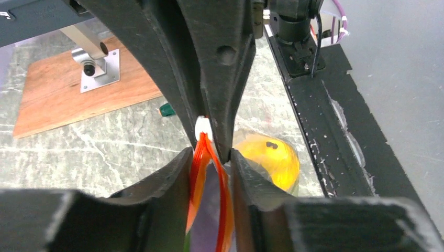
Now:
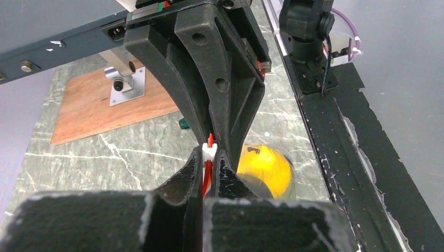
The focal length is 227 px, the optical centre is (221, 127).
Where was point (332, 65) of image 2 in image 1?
[321, 46]
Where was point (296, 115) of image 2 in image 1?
[283, 99]
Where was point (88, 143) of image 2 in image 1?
[58, 134]
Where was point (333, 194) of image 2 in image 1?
[323, 179]
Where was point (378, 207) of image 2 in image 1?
[367, 190]
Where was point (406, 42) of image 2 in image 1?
[391, 23]
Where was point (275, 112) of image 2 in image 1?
[262, 96]
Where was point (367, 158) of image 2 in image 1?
[356, 142]
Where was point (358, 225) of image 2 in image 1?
hidden
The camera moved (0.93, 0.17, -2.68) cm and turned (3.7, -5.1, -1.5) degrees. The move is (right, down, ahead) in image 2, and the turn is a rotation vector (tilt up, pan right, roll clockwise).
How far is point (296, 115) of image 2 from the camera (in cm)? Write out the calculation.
Match in image 1: (283, 99)
Lens distortion: small
Corrected for the turn = (283, 99) rotated by (-3.7, 5.1, 1.5) degrees = (305, 115)
Disparity in x = 305 - 296 = 9 px, too small to triangulate
Depth: about 44.5 cm
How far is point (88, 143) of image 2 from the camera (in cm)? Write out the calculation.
Match in image 1: (58, 134)
Lens distortion: small
Corrected for the turn = (58, 134) rotated by (-3.7, 5.1, 1.5) degrees = (86, 144)
Disparity in x = 86 - 88 = -2 px, too small to triangulate
Depth: about 55.9 cm
